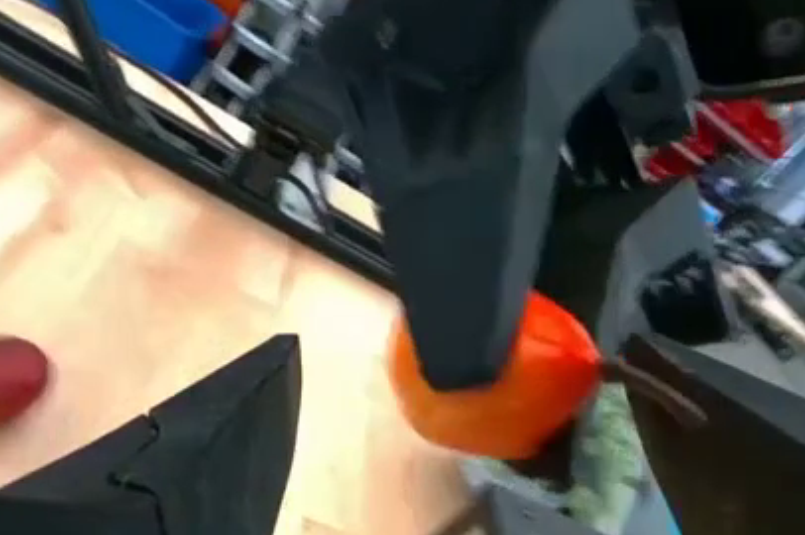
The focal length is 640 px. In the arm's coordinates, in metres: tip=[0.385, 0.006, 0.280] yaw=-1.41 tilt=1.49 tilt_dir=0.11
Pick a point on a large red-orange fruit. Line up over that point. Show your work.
Large red-orange fruit: at (496, 423)
Spot straight below the gripper: (461, 358)
Offset right in the picture ≈ 0.006 m
Offset up in the picture ≈ -0.013 m
Picture right, in the arm's axes = (cos(yaw), sin(yaw)) = (cos(-1.41), sin(-1.41)) = (0.160, -0.987)
Picture up, in the arm's axes = (-sin(yaw), cos(yaw)) = (0.987, 0.160)
Move = offset right * picture right + offset up * picture up = 0.006 * (0.160, -0.987) + (-0.013) * (0.987, 0.160) = (-0.012, -0.008) m
New position = tip + move = (0.385, 0.006) + (-0.012, -0.008) = (0.373, -0.002) m
Distance to move = sqrt((-0.012)^2 + (-0.008)^2) = 0.014 m
Lined up before the move (within 0.02 m)? 0.014 < 0.02, so yes
